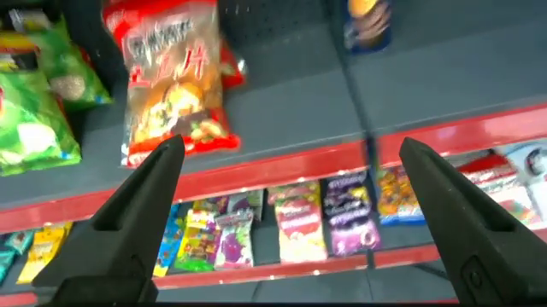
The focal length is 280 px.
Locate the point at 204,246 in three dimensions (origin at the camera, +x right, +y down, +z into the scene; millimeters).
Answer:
(-184, 240, 761)

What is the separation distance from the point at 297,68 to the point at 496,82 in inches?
10.30

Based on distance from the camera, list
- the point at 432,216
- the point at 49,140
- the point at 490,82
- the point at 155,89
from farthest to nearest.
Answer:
1. the point at 49,140
2. the point at 155,89
3. the point at 490,82
4. the point at 432,216

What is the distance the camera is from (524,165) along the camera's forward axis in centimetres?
62.6

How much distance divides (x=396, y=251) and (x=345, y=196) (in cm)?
17.0

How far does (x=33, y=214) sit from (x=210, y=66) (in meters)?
0.37

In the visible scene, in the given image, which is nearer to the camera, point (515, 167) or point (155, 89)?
point (155, 89)

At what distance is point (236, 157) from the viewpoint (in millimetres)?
367

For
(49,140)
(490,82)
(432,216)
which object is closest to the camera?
(432,216)

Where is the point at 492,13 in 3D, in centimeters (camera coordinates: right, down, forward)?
(31.5, -20.8, 40.1)

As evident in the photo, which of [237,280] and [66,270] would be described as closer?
[66,270]

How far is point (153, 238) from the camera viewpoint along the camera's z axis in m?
0.10

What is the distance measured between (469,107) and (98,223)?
0.36 metres

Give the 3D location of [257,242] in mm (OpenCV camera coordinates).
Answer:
(-40, 224, 739)

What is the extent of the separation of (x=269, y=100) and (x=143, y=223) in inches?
13.99

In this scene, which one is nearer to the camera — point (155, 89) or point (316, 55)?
point (155, 89)

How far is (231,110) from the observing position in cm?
43.3

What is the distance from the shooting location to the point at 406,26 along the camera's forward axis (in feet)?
1.44

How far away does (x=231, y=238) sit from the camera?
739 mm

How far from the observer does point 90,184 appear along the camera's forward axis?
416 millimetres

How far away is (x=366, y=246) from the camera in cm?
64.8

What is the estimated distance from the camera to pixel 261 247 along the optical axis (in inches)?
28.65

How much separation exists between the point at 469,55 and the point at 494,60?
28 mm
